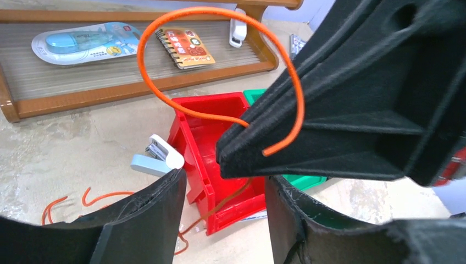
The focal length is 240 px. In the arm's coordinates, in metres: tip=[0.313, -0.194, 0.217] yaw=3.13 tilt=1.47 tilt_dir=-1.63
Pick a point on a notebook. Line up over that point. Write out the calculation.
Notebook: at (180, 39)
Where the gripper would land: (224, 174)
Offset right in the image ~ -0.043 m
Offset up in the image ~ 0.354 m
Image right, in the arm's axes = (cos(yaw), sin(yaw)) = (cos(3.13), sin(3.13)) = (-1.000, 0.012)
Image up, in the arm's axes = (-sin(yaw), cos(yaw)) = (-0.012, -1.000)
Move = offset right * image right + offset up * image up = -0.043 * (-1.000, 0.012) + 0.354 * (-0.012, -1.000) = (0.039, -0.355) m
Goal = tip + move = (0.313, -0.194) + (0.039, -0.355) = (0.352, -0.549) m
Length of the move = sqrt(0.039**2 + (-0.355)**2) = 0.357 m
Lined up already (within 0.02 m)? 0.357 >= 0.02, so no
